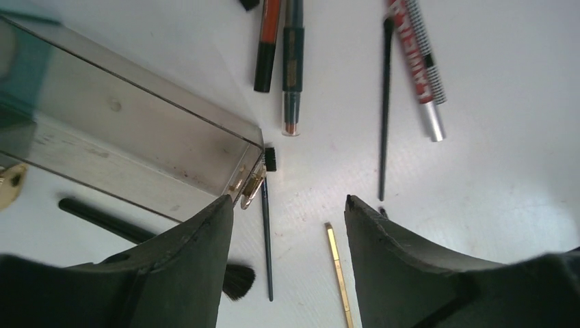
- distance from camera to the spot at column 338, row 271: 31.7cm
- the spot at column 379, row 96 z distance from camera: 25.8cm
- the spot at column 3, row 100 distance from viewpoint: 22.8cm
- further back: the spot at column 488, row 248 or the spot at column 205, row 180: The spot at column 488, row 248
